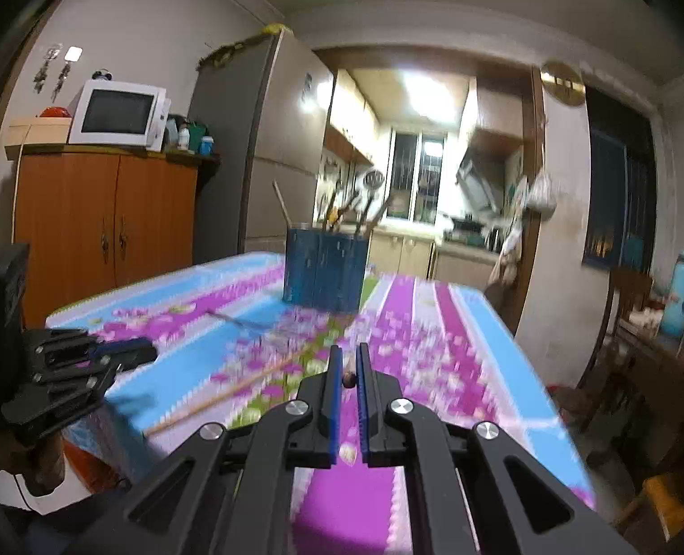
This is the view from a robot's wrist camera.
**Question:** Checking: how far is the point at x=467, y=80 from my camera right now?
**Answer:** around 1.813 meters

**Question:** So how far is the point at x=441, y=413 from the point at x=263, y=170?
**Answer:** around 1.130 meters

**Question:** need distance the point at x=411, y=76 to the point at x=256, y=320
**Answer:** around 2.666 meters

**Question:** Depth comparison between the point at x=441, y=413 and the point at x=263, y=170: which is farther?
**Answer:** the point at x=263, y=170

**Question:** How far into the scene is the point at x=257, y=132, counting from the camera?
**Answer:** around 0.995 meters

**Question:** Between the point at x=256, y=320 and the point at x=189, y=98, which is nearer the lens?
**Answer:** the point at x=256, y=320

